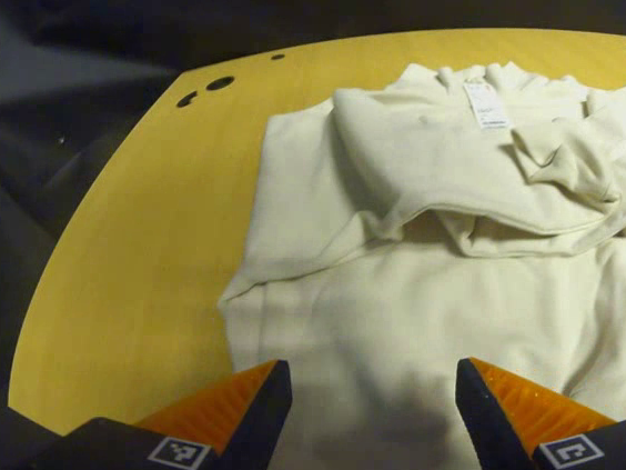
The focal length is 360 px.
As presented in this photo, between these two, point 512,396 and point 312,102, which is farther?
point 312,102

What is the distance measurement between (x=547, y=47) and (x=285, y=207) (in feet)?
1.87

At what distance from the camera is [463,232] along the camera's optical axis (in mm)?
220

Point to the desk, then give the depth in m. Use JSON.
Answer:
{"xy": [141, 247], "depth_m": 0.331}

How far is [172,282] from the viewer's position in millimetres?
288

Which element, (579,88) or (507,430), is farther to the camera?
(579,88)

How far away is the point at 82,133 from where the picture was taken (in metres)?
0.65

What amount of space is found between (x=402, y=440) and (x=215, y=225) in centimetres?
25.3

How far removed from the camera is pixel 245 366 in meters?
0.22

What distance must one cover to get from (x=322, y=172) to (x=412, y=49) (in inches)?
15.65

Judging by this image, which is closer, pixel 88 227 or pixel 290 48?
pixel 88 227

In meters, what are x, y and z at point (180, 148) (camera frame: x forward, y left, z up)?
(0.456, 0.187, 0.130)

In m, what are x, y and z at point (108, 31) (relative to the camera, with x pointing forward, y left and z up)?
(0.519, 0.443, 0.442)

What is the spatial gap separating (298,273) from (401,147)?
12.7 centimetres

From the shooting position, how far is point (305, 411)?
186 mm

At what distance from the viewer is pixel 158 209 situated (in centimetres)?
36.8

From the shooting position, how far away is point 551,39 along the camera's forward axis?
46.7 centimetres

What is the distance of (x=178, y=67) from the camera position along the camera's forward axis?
678mm
